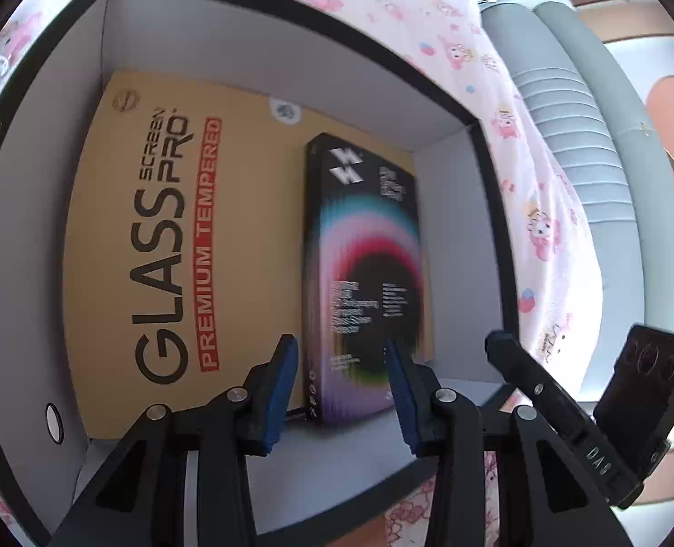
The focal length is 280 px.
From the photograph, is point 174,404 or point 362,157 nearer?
point 174,404

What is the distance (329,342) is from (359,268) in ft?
0.163

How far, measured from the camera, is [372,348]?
0.579ft

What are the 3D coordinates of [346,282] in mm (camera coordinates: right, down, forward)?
(6, 5, 169)

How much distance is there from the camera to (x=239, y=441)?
6.6 cm

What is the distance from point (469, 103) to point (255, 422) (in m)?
0.437

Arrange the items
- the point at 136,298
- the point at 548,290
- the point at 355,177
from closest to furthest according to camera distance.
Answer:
1. the point at 136,298
2. the point at 355,177
3. the point at 548,290

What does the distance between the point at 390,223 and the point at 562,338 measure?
34.0cm

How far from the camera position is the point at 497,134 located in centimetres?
33.4

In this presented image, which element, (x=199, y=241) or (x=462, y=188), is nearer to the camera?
(x=199, y=241)

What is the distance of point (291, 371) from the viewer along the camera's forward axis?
107mm

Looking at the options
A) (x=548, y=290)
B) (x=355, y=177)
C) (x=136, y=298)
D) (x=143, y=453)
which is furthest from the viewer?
(x=548, y=290)

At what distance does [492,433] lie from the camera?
0.064 m

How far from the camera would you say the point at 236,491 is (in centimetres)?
4.7

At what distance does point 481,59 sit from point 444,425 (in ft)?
1.913

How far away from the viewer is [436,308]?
0.233 m

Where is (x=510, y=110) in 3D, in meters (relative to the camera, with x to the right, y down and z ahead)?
(0.302, -0.286, 0.361)

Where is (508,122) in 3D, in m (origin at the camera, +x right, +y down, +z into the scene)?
(0.284, -0.251, 0.352)

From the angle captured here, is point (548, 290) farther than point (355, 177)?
Yes

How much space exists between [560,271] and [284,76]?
42.8 centimetres

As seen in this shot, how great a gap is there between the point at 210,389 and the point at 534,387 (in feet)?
0.608

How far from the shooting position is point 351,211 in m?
0.176

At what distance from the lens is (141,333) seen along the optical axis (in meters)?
0.110
